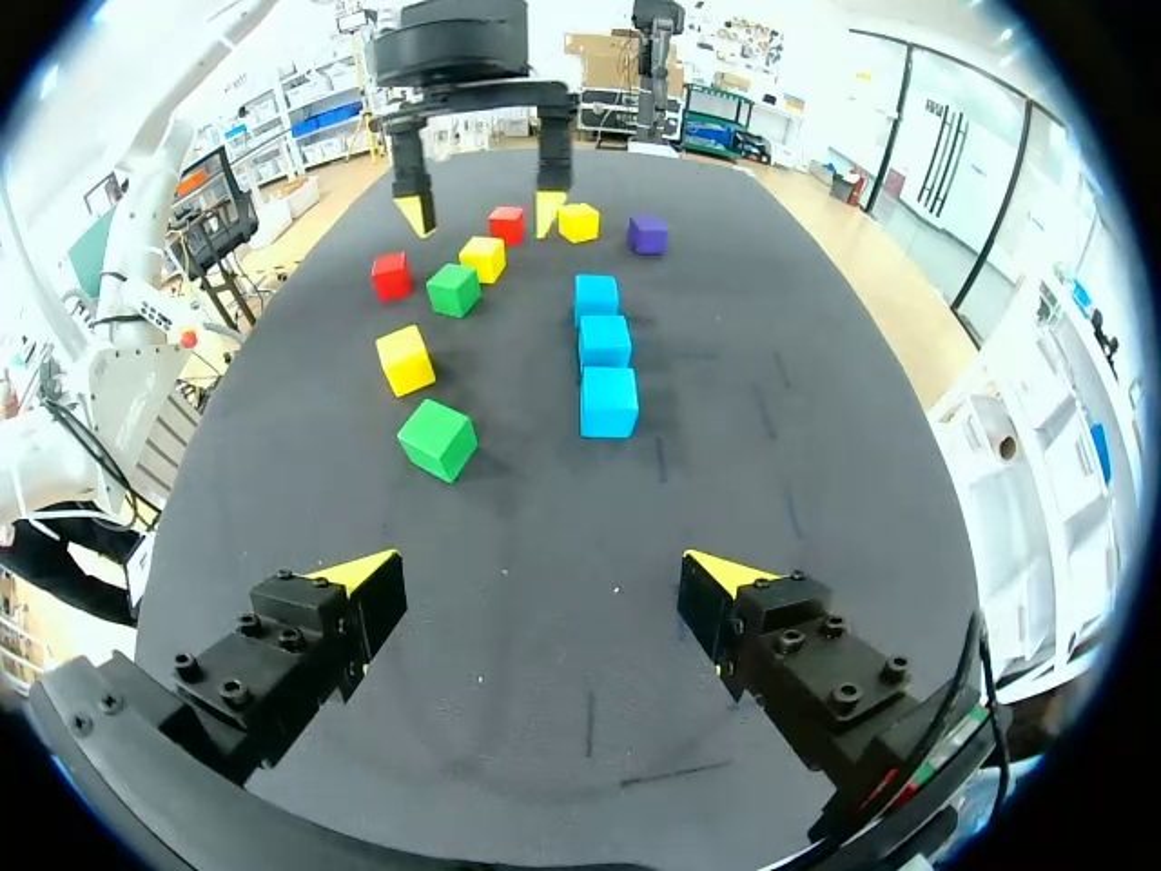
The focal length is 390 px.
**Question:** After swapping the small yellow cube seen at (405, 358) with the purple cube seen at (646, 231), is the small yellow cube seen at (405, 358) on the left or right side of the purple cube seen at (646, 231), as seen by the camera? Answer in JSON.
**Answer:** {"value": "right"}

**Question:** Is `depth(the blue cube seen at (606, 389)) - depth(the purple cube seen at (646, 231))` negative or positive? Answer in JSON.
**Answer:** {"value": "negative"}

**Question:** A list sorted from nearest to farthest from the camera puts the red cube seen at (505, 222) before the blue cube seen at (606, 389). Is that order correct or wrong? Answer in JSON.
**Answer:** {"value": "wrong"}

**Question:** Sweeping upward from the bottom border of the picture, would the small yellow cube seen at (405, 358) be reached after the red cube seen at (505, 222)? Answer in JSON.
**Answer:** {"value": "no"}

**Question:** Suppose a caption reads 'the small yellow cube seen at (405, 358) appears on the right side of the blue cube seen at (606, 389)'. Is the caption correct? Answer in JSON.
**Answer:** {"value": "no"}

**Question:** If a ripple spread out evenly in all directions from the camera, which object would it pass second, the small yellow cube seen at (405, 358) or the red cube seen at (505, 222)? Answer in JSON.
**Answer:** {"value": "the red cube"}

